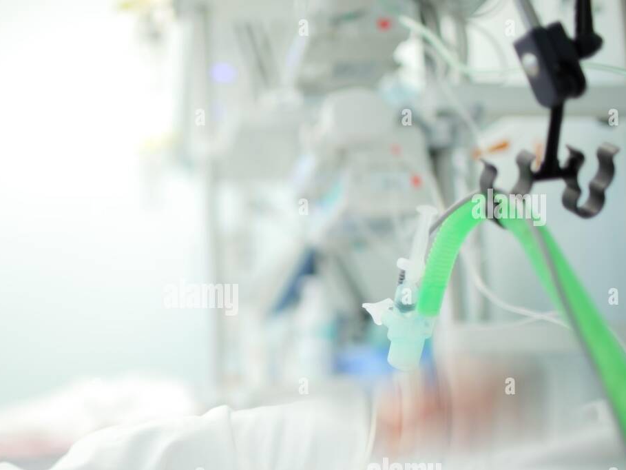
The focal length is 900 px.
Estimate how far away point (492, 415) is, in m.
0.881
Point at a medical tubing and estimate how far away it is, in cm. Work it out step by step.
Location: (446, 253)
Opposite edges: (421, 315), (473, 196)
Size in the image = √((473 − 421)² + (315 − 196)²) = 130 px
Actual size ≈ 12.5 cm
Distance = focal length × actual size / size in the image = 900 × 12.5 / 130 = 86.5 cm
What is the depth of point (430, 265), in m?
0.857
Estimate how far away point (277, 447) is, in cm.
87.8
